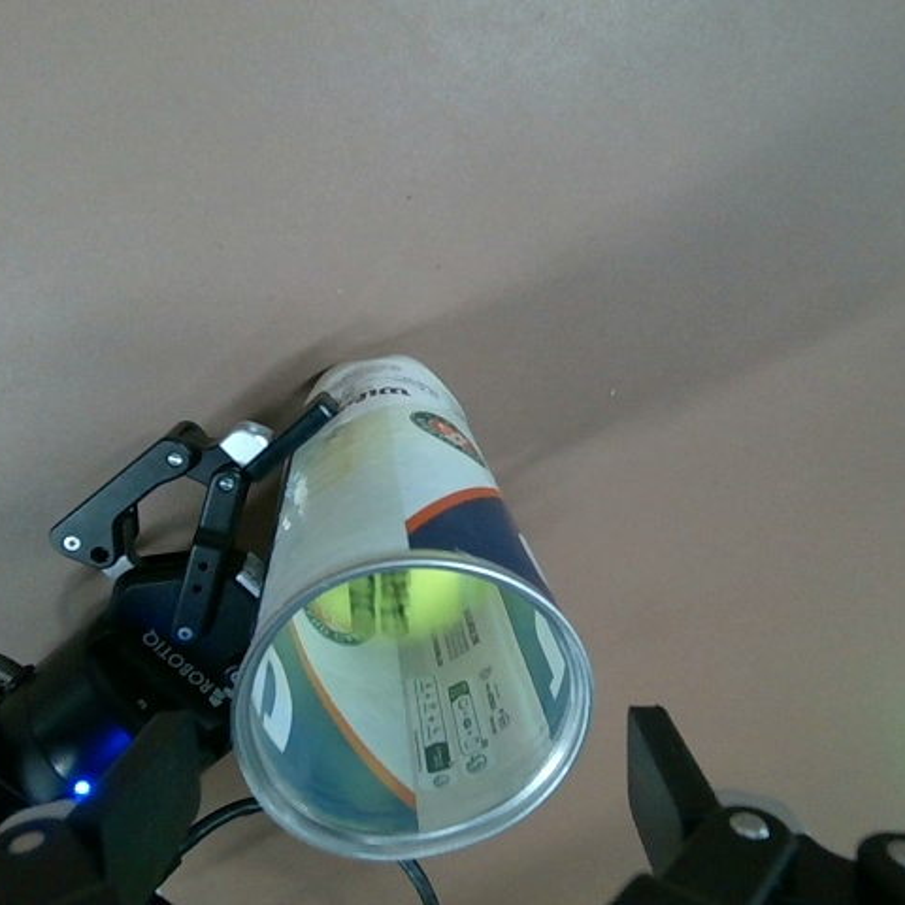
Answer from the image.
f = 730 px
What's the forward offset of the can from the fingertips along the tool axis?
approx. 1.4 in
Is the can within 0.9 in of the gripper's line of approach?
yes
